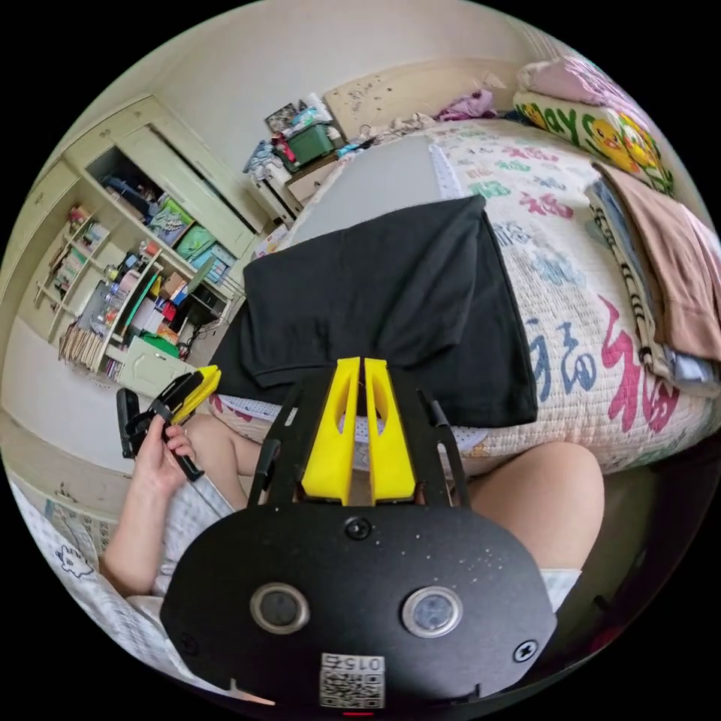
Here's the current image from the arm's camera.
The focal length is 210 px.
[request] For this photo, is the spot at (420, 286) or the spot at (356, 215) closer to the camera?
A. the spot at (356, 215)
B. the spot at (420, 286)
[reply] B.
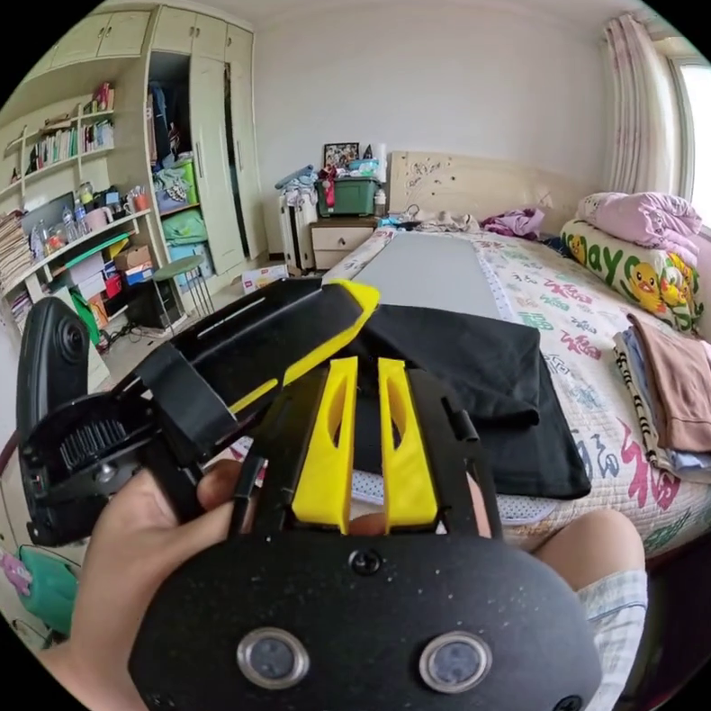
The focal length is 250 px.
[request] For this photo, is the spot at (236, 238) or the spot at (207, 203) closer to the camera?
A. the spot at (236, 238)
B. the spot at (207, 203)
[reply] B.
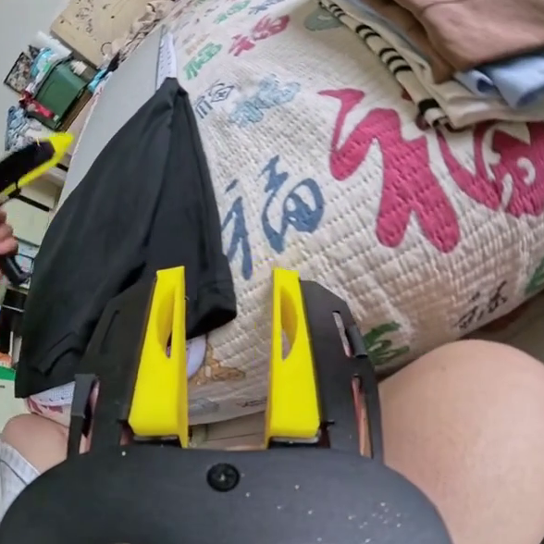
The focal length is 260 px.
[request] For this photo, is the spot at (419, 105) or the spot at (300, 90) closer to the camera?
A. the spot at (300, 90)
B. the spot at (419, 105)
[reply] B.
